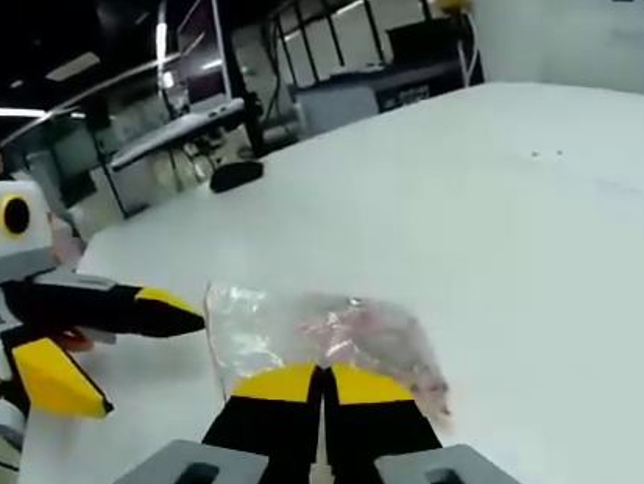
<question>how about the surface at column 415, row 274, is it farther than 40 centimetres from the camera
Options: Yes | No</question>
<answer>No</answer>
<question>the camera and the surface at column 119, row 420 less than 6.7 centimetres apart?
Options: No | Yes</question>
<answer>No</answer>
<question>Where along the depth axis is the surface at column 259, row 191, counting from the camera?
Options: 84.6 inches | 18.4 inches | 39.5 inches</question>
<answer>18.4 inches</answer>
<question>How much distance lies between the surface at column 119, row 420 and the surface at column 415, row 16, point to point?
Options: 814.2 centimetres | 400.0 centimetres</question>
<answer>400.0 centimetres</answer>
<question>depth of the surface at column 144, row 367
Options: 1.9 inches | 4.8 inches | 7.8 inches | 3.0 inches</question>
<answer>7.8 inches</answer>
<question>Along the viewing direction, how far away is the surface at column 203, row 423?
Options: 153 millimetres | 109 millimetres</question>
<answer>153 millimetres</answer>
